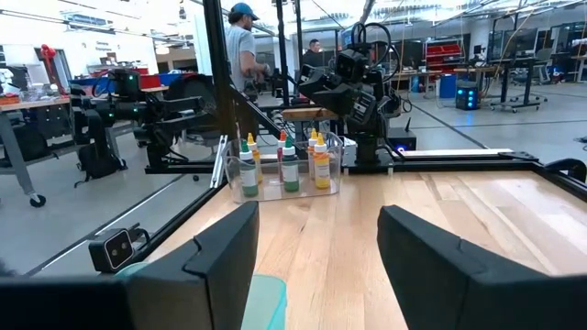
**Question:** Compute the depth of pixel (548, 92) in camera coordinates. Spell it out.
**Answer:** five hundred seventy-one centimetres

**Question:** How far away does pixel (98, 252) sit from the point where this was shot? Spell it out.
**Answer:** forty centimetres

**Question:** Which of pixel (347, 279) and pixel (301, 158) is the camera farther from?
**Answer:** pixel (301, 158)

